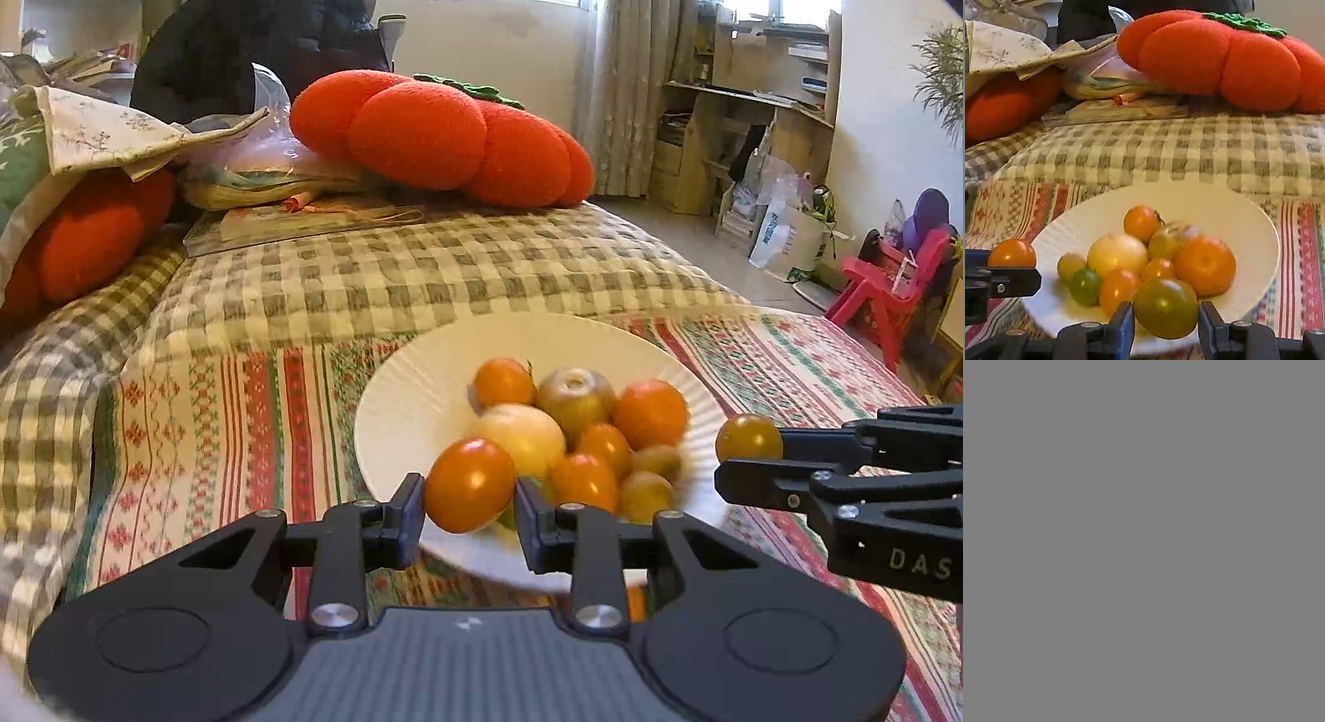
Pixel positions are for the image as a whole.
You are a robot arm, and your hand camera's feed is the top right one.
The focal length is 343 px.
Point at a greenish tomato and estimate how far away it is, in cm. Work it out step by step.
Position in the image: (1166, 308)
Edge pixels: (1165, 278), (1165, 339)
Apparent size = 339 - 278 = 61 px
Real size: about 2.5 cm
Distance from the camera = focal length * real size / apparent size = 343 * 2.5 / 61 = 14.1 cm
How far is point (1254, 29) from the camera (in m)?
0.45
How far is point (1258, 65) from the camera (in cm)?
40.8
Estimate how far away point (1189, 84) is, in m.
0.45
